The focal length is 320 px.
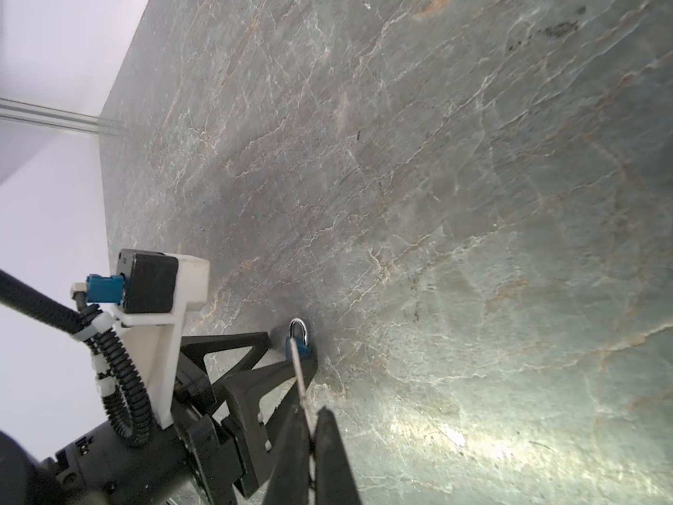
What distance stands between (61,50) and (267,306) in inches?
25.79

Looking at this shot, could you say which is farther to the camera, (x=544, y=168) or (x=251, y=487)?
(x=544, y=168)

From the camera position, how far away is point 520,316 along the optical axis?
160 mm

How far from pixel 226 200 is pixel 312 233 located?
13.4 centimetres

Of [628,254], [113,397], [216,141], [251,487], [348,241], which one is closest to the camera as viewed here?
[251,487]

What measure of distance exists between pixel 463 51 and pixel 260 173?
18.4 cm

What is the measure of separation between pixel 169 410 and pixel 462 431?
0.541 ft

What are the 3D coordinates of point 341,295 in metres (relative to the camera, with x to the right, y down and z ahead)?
(0.003, 0.028, 0.233)

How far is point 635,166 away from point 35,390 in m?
0.924

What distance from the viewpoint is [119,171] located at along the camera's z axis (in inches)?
24.00

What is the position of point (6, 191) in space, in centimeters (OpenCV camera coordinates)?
(-70.7, -12.2, 63.1)

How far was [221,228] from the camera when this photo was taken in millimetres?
345

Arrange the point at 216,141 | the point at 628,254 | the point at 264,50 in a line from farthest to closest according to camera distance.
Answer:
1. the point at 216,141
2. the point at 264,50
3. the point at 628,254

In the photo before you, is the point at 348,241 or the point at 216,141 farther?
the point at 216,141

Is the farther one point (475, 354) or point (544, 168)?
point (475, 354)

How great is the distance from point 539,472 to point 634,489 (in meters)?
0.032

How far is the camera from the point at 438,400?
0.190 meters

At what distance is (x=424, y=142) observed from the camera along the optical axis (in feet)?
0.611

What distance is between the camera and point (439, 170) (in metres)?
0.182

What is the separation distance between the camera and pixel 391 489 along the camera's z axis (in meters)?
0.214

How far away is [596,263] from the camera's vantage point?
0.464 ft

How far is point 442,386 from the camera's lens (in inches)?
7.38

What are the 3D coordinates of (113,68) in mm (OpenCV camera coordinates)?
(-457, -351, 616)
